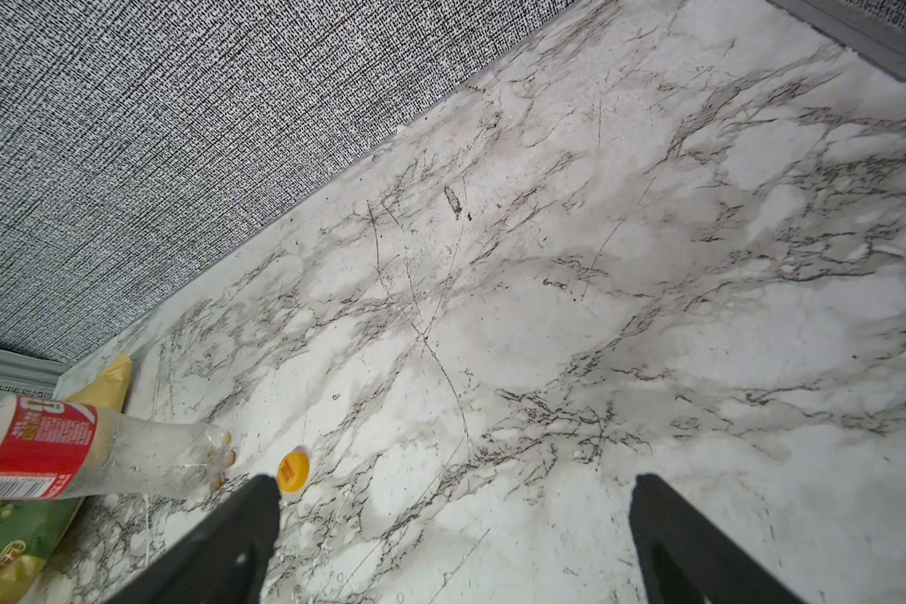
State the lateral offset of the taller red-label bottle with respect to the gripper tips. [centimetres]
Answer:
left by 27.2 centimetres
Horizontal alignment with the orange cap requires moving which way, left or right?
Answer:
left
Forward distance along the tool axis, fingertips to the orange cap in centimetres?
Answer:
approximately 15.0 centimetres
